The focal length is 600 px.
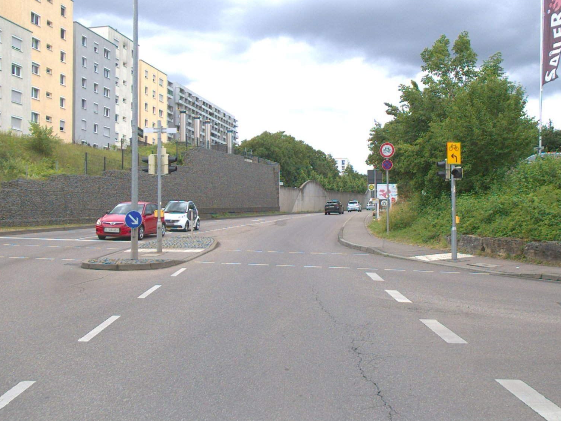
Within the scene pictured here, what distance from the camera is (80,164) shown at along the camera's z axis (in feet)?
129

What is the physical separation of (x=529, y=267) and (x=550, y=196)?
12.3 ft

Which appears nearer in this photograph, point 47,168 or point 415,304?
point 415,304

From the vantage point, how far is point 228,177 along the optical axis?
200ft

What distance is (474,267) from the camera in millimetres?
15935

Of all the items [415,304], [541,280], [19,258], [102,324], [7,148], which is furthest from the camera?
[7,148]

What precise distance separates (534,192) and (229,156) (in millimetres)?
45523

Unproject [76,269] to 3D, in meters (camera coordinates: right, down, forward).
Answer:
(-4.46, 1.23, 13.02)

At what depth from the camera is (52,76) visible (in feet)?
226

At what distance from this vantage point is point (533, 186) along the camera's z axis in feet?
64.7

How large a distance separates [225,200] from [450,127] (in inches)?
1502

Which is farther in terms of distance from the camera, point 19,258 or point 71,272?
point 19,258

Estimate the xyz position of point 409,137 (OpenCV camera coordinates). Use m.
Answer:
(6.72, -3.62, 31.28)

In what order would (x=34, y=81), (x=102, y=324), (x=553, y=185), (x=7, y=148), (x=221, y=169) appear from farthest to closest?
(x=34, y=81), (x=221, y=169), (x=7, y=148), (x=553, y=185), (x=102, y=324)

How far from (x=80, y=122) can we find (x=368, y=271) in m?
70.1

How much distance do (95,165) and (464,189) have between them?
25.4 metres

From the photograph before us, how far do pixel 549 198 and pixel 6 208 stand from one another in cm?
2368

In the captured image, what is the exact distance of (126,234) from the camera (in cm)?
2324

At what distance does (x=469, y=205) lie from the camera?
67.9ft

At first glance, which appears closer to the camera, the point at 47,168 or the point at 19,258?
the point at 19,258

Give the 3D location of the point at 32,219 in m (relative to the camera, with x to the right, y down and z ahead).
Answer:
(-12.57, 0.47, 30.20)

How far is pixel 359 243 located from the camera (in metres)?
21.3

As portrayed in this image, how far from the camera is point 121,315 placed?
26.5ft
